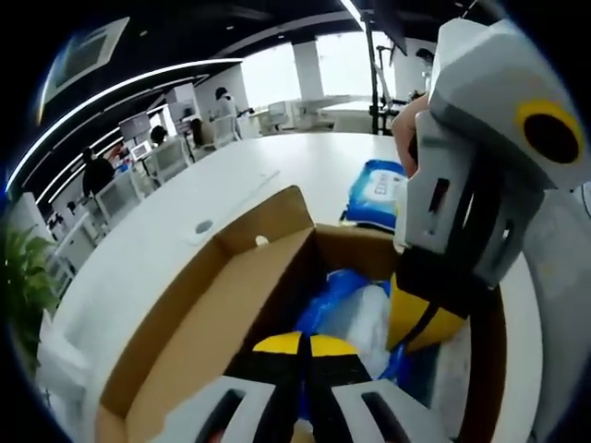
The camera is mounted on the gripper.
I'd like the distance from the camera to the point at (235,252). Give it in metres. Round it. 0.24m.
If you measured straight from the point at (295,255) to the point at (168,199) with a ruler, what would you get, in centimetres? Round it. 61cm.
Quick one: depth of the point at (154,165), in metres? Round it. 1.63m.
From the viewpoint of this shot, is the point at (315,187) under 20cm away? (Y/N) N.
